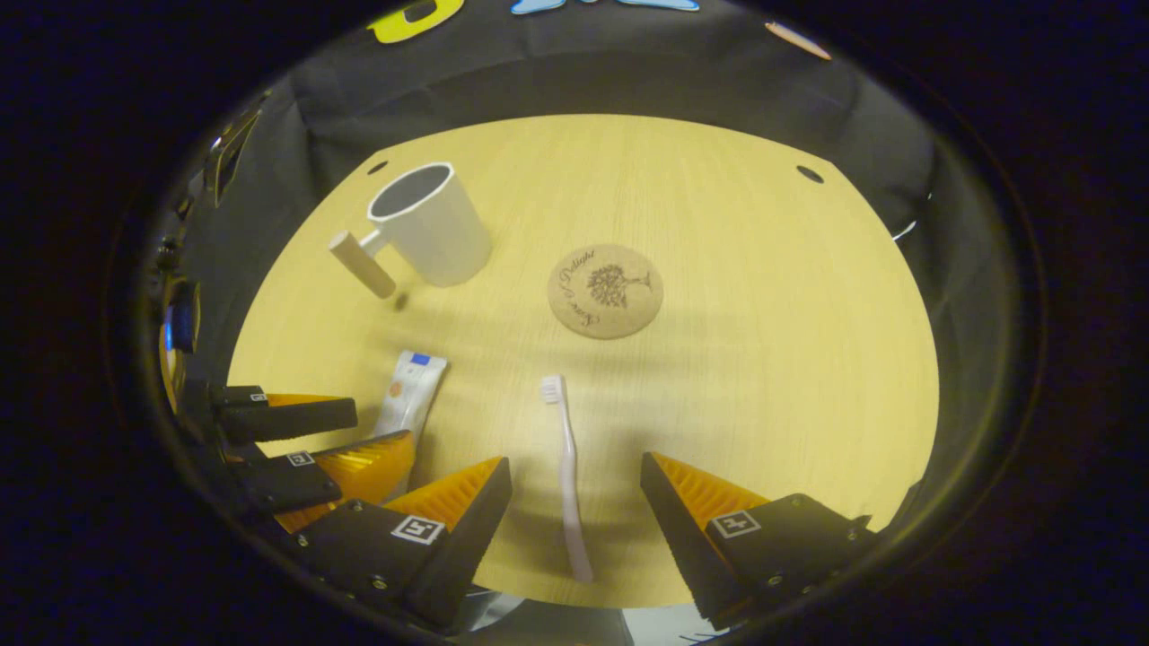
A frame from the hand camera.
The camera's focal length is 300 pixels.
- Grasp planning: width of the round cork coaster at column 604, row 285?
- about 4.0 inches
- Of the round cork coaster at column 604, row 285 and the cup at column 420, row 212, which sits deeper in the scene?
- the round cork coaster
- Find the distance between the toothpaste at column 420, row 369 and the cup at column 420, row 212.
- about 5.8 inches
